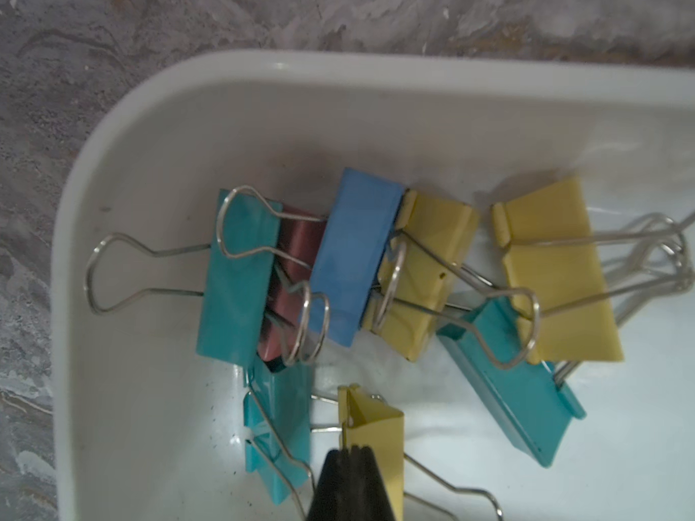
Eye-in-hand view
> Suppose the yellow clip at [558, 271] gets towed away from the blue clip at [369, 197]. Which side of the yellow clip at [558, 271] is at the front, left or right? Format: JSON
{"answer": "right"}
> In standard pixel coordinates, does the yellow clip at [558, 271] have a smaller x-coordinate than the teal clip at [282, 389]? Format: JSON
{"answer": "no"}
